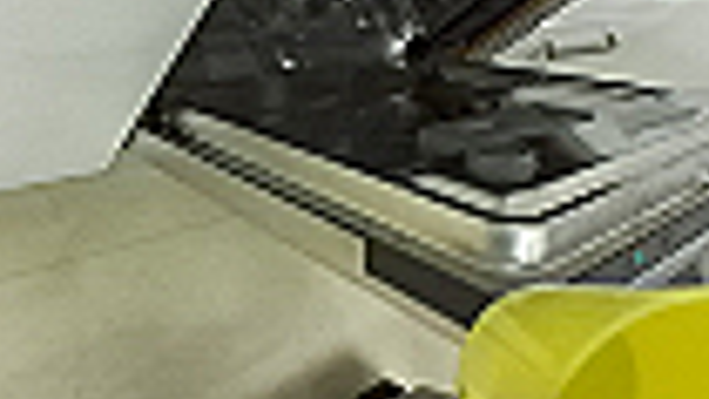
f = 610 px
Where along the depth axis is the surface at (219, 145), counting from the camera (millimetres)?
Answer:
Approx. 746 millimeters
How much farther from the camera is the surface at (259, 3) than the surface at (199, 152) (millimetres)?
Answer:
Approx. 307 millimeters
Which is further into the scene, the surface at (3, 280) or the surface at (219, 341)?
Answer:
The surface at (219, 341)
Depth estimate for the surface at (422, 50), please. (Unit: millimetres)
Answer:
Approx. 1185 millimeters
